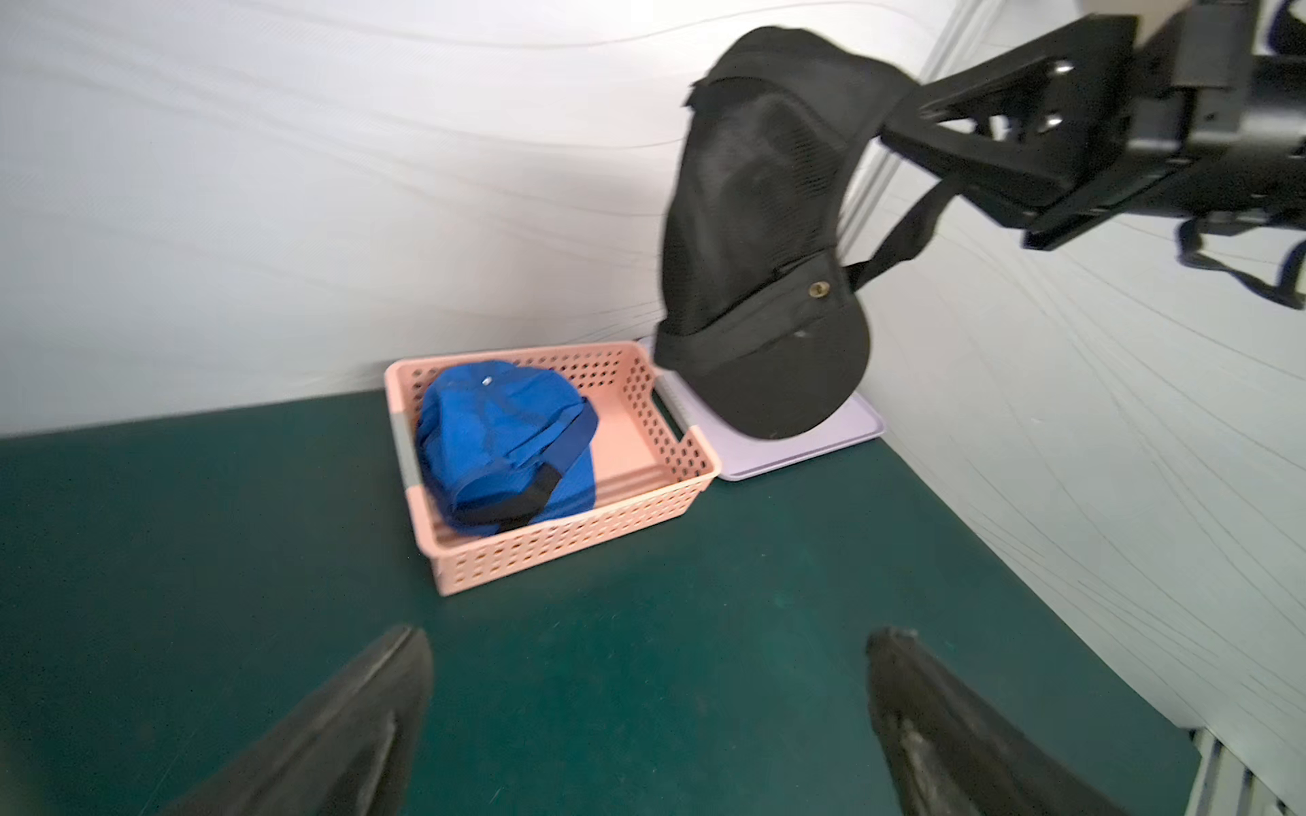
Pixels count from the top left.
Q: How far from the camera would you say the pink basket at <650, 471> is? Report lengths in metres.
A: 0.541 metres.
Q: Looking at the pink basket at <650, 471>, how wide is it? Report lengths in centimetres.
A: 21.0 centimetres.
